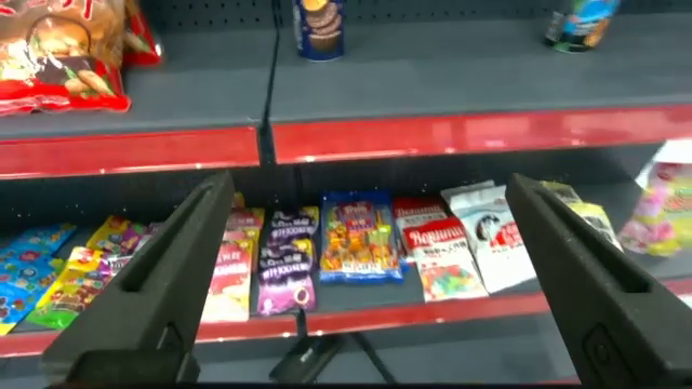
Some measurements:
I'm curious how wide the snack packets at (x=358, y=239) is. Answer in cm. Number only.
15.3
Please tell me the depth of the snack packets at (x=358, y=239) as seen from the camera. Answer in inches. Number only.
28.2
